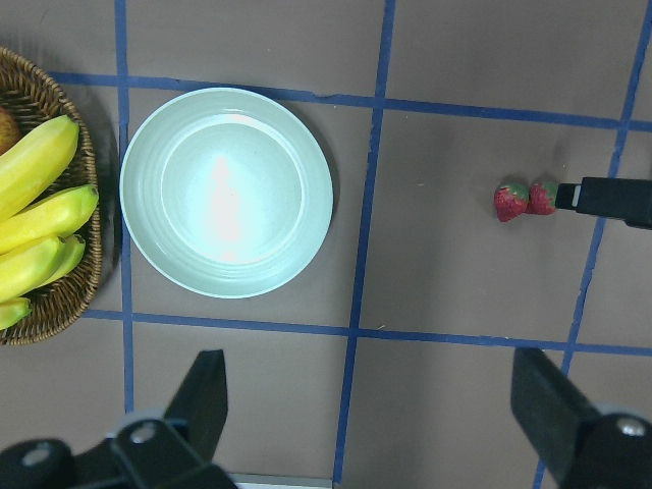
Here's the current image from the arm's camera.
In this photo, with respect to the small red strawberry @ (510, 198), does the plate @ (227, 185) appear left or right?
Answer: left
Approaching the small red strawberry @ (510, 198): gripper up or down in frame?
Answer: up
